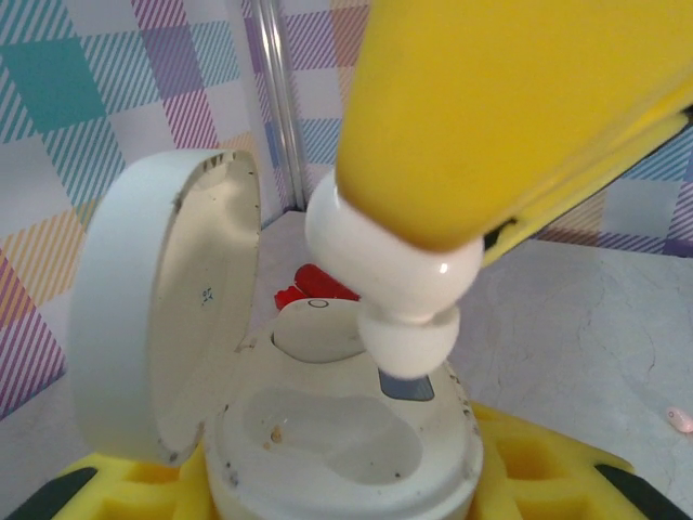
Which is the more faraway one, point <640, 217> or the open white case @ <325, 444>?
point <640, 217>
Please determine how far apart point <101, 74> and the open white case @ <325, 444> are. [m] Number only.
0.599
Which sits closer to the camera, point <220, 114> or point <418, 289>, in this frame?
point <418, 289>
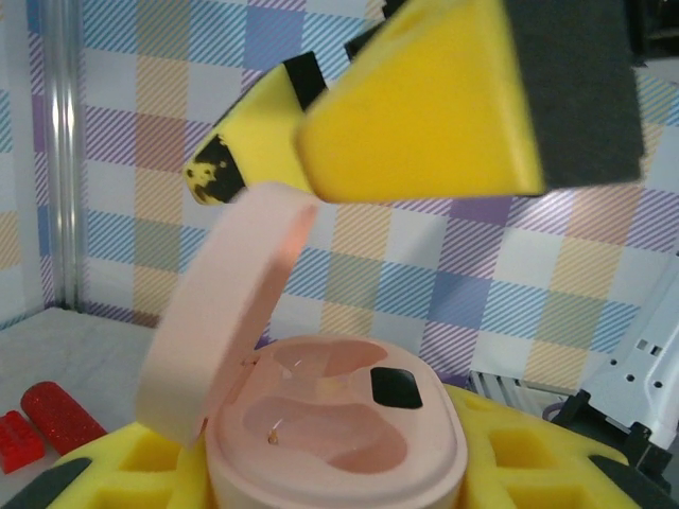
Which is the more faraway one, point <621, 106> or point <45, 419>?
point <45, 419>
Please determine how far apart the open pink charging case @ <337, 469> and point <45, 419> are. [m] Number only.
0.483
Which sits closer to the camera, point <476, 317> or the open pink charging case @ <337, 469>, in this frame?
open pink charging case @ <337, 469>
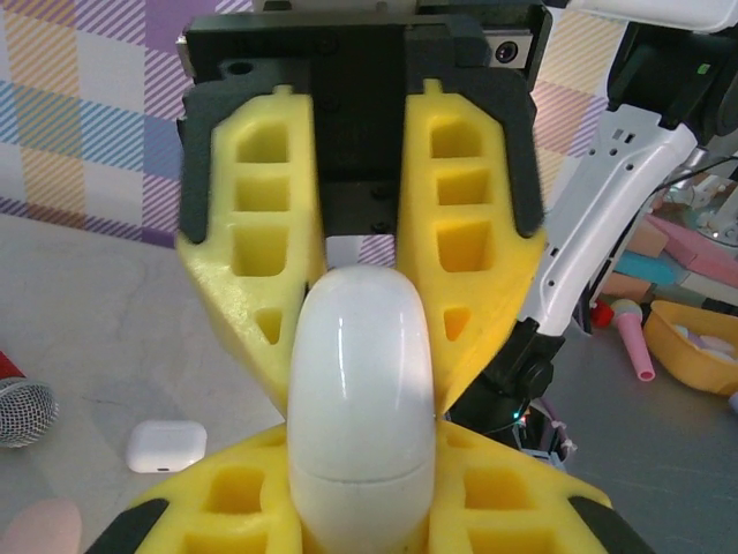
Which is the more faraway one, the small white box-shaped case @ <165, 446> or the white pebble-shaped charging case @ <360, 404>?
small white box-shaped case
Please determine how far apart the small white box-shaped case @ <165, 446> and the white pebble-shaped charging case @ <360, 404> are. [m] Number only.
0.360
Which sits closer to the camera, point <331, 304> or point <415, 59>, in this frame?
point <331, 304>
